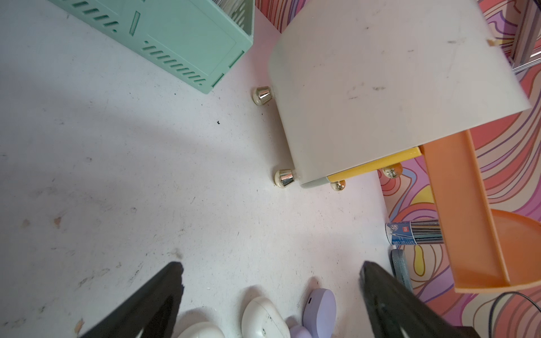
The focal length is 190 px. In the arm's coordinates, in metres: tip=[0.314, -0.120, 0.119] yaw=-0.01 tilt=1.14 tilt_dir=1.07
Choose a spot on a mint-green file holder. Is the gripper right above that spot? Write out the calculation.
Mint-green file holder: pixel (183, 34)
Spot straight below the gripper: (181, 271)
Error right in the picture ~ -0.059 m
Error up in the picture ~ 0.176 m
Picture right, in the arm's axes = (cos(yaw), sin(yaw)) = (cos(-0.01), sin(-0.01)) = (1.000, -0.010)
Picture up, in the arm's axes = (-sin(yaw), cos(yaw)) = (0.010, 1.000)
Move = error right * picture right + error up * picture up = -0.059 * (1.000, -0.010) + 0.176 * (0.010, 1.000) = (-0.057, 0.177) m
Goal = tip + move = (0.314, -0.120) + (-0.057, 0.177) = (0.257, 0.057) m
Distance to move = sqrt((-0.057)**2 + 0.177**2) = 0.186 m
Lined up (within 0.02 m)? 0.186 >= 0.02, so no
